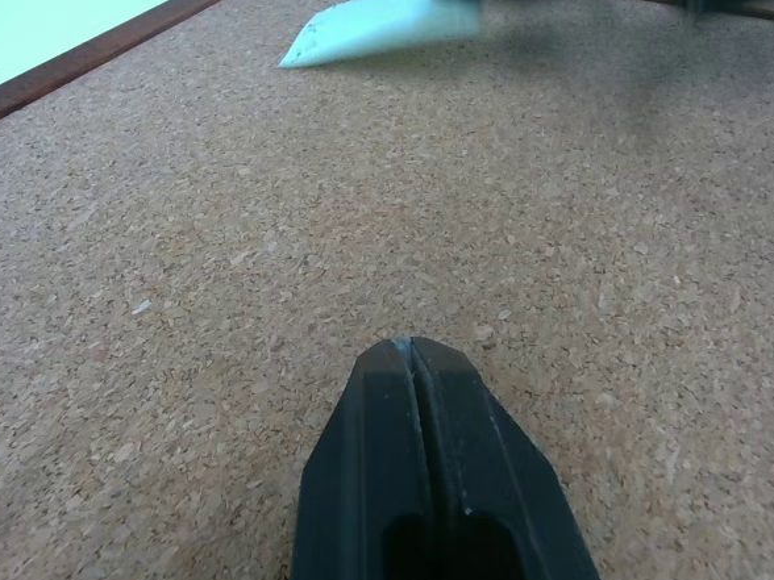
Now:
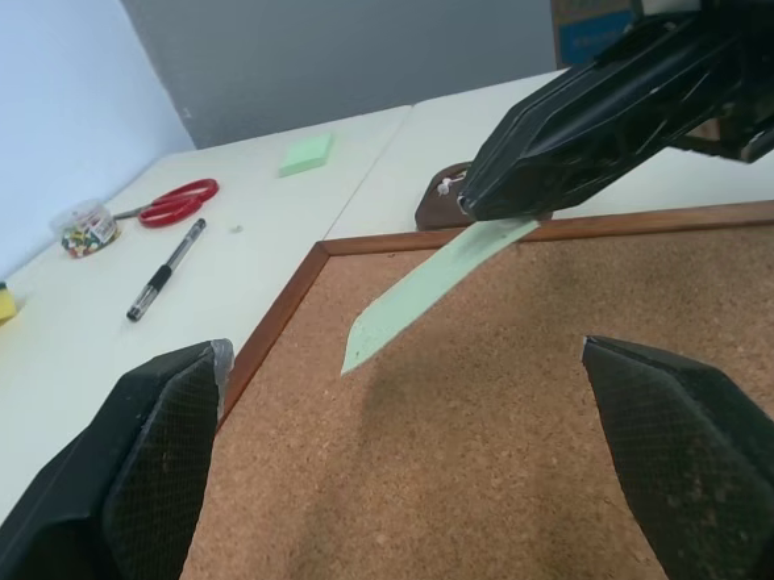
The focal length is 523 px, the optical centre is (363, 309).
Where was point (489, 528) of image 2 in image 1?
[364, 186]
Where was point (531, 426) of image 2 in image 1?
[454, 121]
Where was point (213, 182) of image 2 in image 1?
out of view
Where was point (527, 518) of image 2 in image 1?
[409, 188]
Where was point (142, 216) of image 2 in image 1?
out of view
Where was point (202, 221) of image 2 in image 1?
out of view
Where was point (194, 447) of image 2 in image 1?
on the gripper
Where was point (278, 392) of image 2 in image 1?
[195, 40]
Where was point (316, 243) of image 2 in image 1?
out of view
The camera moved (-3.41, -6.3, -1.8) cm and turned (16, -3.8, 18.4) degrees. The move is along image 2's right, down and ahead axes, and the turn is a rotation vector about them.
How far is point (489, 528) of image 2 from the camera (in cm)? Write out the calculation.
Same point in image 1: (364, 186)
Lens distortion: small
Without the rotation = (364, 186) rotated by (-16, 3.8, -18.4) degrees = (383, 332)
Disparity in y = 332 - 528 = -196 px
Pixels from centre = 332 - 309 = 23 px
Depth = (focal length * move down - pixels from centre * move ahead) / disparity = (523 * (-6.3) - 23 * (-1.8)) / (-196) = (-3294.9 - (-41.4)) / (-196) = -3253.5 / (-196) = 16.6 cm
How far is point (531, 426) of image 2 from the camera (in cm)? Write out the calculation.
Same point in image 1: (454, 121)
Lens distortion: small
Without the rotation = (454, 121) rotated by (-16, 3.8, -18.4) degrees = (444, 248)
Disparity in y = 248 - 426 = -178 px
Pixels from centre = 248 - 309 = -61 px
Depth = (focal length * move down - pixels from centre * move ahead) / disparity = (523 * (-6.3) - (-61) * (-1.8)) / (-178) = (-3294.9 - 109.8) / (-178) = -3404.7 / (-178) = 19.1 cm
